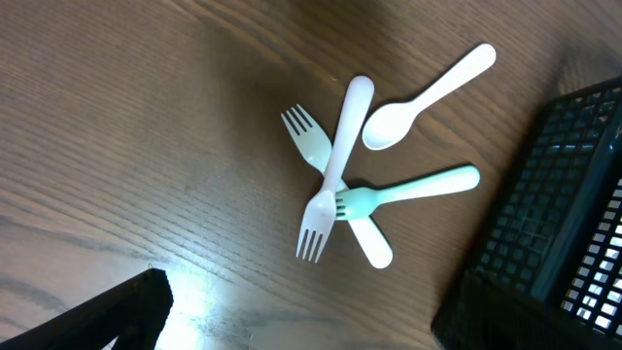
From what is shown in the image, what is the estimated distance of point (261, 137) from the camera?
0.259m

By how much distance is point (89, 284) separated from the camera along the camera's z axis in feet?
0.774

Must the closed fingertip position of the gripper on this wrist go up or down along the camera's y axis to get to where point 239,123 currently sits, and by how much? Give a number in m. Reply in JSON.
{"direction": "up", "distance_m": 0.075}

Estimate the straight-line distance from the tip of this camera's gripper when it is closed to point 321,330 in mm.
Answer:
208

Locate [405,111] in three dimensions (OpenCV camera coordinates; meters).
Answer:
(0.082, -0.056, 0.277)

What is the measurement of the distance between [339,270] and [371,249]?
3.4cm

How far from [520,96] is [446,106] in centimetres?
8.4

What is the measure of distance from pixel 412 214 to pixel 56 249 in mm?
288

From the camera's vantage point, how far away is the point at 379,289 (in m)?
0.286

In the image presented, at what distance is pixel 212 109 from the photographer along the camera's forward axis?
0.250 m

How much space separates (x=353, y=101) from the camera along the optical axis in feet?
0.877

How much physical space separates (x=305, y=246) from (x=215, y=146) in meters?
0.111

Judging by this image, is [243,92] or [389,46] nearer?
[243,92]

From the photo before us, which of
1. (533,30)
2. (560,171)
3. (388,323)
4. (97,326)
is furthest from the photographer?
(533,30)

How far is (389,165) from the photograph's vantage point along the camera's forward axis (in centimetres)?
28.3

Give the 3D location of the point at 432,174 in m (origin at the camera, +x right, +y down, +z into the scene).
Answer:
(0.112, -0.001, 0.293)

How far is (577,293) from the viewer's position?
11.71 inches

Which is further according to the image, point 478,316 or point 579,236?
point 579,236

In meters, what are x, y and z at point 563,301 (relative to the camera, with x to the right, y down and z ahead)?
(0.244, 0.123, 0.304)

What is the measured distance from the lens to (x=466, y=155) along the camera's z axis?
0.982ft

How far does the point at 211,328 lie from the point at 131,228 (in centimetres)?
10.2

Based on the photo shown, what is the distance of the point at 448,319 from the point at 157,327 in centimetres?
27.0

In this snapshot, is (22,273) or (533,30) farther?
(533,30)

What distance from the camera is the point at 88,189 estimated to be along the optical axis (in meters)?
0.233

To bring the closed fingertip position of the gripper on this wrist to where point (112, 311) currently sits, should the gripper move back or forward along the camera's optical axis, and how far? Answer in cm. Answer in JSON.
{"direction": "back", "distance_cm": 2.5}

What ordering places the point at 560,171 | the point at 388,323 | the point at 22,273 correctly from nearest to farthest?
1. the point at 22,273
2. the point at 560,171
3. the point at 388,323

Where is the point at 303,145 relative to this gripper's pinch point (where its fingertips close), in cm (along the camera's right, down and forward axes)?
(-0.6, -5.8, 16.5)
